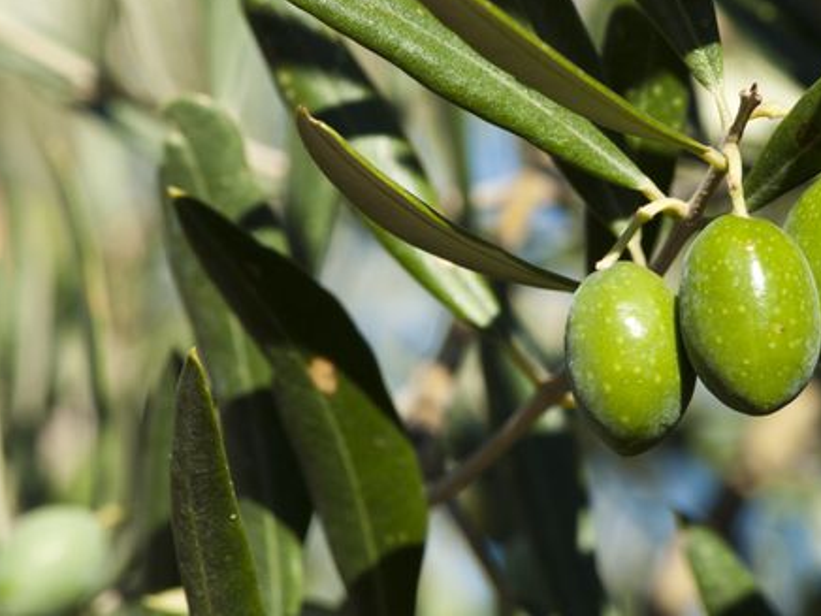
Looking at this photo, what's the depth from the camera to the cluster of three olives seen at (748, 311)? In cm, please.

26cm

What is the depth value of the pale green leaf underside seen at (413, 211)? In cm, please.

28cm

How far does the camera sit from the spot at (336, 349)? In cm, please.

32cm

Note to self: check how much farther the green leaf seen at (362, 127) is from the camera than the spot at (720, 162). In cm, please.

6cm

